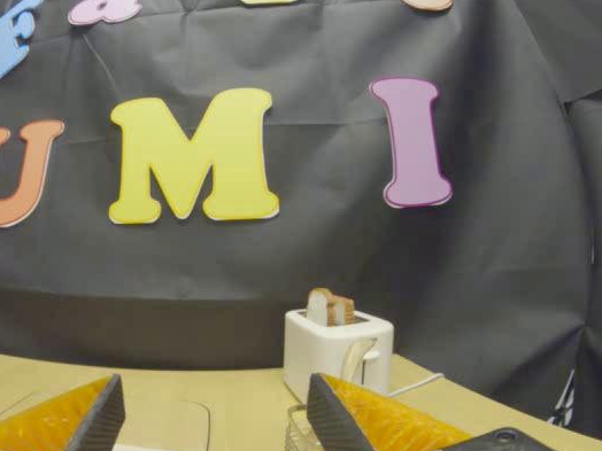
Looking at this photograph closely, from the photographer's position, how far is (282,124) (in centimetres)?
74.9

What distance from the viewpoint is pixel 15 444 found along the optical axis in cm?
6.4

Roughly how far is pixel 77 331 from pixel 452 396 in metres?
0.770

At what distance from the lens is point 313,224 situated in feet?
2.397

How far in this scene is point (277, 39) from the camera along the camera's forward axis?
786 millimetres

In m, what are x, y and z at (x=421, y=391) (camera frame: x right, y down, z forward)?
(0.232, 0.331, 0.573)

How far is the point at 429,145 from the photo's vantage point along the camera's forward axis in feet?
2.463

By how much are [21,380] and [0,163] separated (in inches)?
23.84

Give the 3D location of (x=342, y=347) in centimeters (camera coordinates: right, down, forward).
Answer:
(6.5, 19.0, 48.6)

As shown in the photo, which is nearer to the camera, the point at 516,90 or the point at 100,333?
the point at 100,333

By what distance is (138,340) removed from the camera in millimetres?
691

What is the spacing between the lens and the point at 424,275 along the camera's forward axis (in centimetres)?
76.8

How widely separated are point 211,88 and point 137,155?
0.241 m

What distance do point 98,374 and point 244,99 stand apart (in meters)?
0.744

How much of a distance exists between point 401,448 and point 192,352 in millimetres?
710

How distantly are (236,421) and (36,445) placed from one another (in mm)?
485

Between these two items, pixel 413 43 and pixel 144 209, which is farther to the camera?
pixel 413 43

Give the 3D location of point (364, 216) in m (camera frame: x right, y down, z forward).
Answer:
(0.131, -0.020, 0.741)

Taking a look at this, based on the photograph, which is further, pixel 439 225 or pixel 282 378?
pixel 439 225

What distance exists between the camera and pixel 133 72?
2.443ft

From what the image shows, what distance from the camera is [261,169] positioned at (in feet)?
2.417
